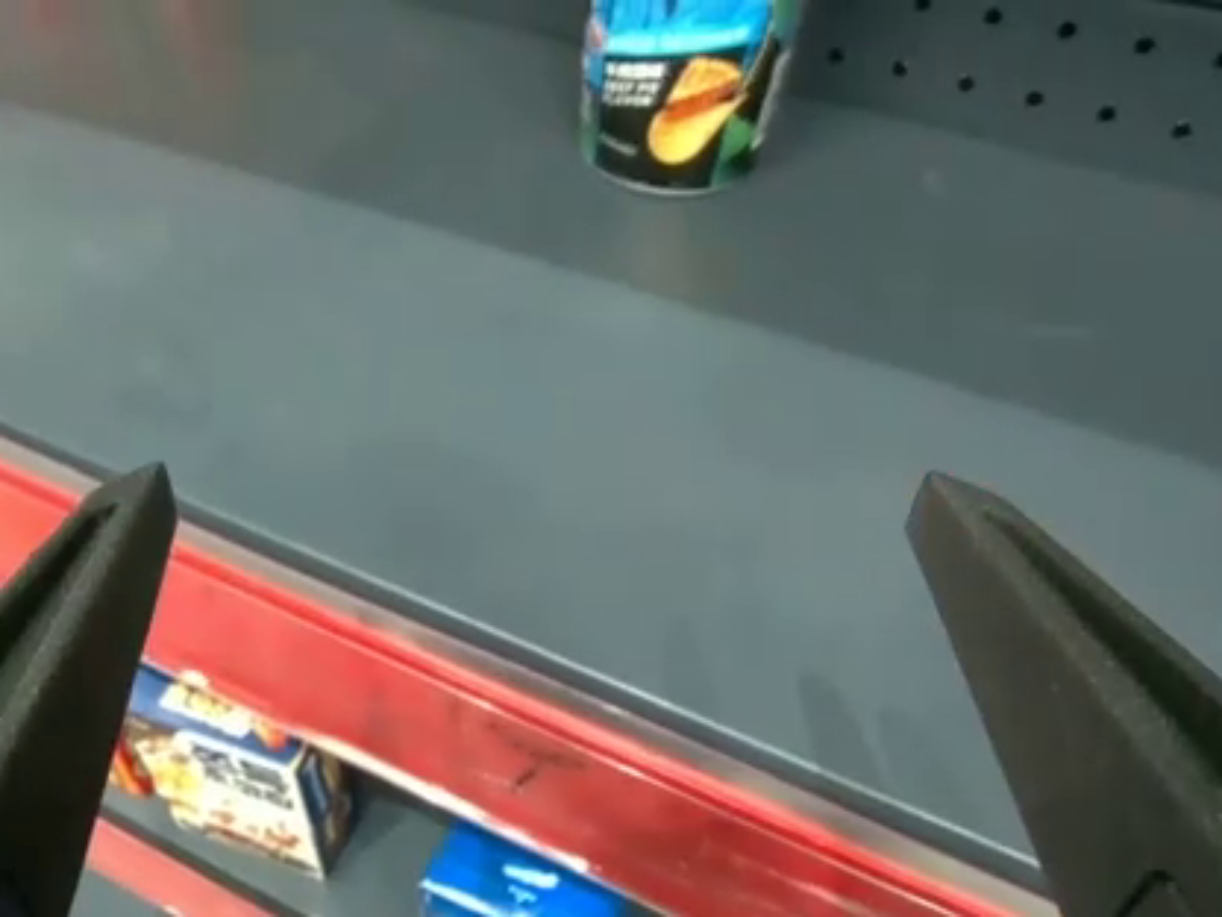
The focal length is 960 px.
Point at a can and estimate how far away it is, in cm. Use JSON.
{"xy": [682, 57], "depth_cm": 32.6}
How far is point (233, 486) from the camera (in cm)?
27.6
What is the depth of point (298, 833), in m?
0.497
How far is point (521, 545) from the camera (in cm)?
26.3
